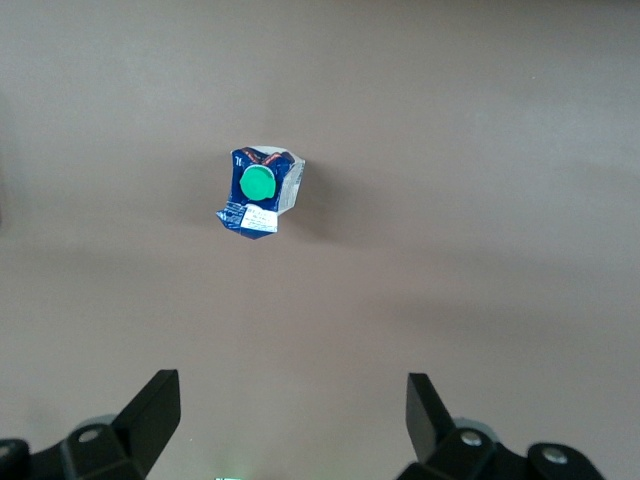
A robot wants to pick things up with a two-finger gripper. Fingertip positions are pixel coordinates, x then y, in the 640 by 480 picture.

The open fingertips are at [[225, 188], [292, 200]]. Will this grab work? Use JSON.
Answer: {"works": true}

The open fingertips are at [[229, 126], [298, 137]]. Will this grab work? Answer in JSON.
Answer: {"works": false, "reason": "misses"}

